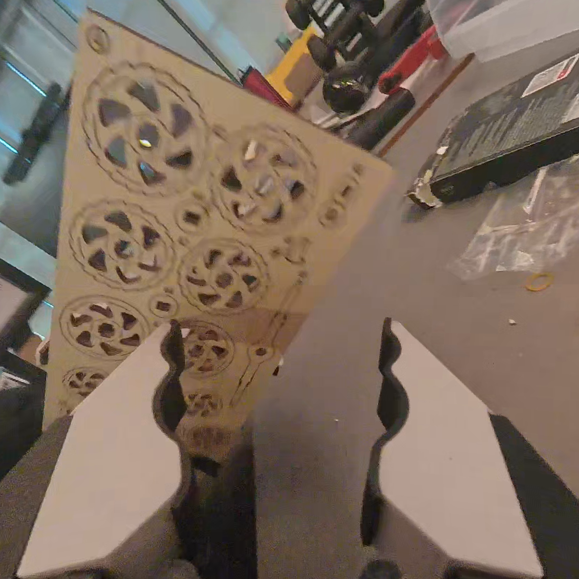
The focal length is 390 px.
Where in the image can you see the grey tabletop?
(525, 423)

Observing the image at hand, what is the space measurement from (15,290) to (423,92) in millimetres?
663

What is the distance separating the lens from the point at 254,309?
151 mm

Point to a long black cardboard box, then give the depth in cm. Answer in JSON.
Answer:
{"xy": [565, 114], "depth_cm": 26.5}

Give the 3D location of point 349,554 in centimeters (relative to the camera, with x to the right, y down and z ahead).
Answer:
(3.1, 14.2, 18.8)

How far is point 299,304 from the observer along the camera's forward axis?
15.5 cm

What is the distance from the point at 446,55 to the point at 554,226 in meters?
0.470

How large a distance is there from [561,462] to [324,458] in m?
0.142

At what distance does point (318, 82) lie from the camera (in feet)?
4.962

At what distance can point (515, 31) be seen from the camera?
421 mm

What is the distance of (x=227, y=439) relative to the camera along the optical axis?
184mm

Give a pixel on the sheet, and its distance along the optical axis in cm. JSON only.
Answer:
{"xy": [179, 216], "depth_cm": 12.9}

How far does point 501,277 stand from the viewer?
24.7 cm

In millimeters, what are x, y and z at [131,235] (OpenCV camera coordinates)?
(-50, -15, 129)

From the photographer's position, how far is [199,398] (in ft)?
0.551

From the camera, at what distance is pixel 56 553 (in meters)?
0.054

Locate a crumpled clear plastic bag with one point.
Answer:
(549,216)

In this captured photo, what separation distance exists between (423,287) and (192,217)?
21.5cm
